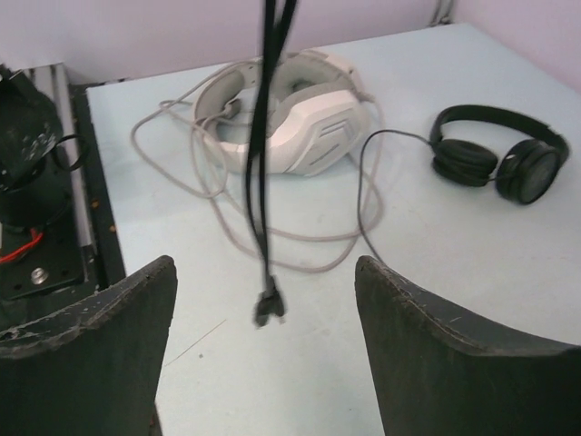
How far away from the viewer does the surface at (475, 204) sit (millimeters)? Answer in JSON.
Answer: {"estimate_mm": 458}
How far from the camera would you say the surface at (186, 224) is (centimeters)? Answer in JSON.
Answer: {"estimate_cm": 40.6}
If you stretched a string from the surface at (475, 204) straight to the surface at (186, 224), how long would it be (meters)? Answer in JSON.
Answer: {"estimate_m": 0.325}
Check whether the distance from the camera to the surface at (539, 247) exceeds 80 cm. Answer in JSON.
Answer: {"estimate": false}
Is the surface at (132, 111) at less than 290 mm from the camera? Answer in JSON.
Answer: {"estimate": false}
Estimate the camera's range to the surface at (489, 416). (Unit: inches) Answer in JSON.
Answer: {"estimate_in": 2.5}
